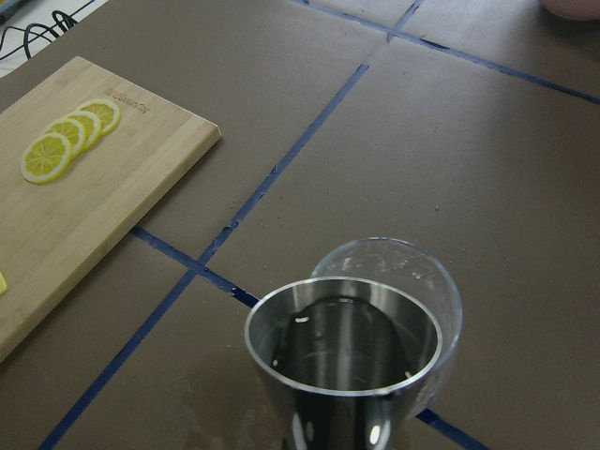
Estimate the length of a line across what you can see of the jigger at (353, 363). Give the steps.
Actual size ≈ 8.2 cm
Endpoints: (256, 363), (435, 363)
Size in pixels = 435 − 256 = 179 px
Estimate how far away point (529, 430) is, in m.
0.322
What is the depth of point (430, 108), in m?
0.490
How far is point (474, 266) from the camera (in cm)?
39.1
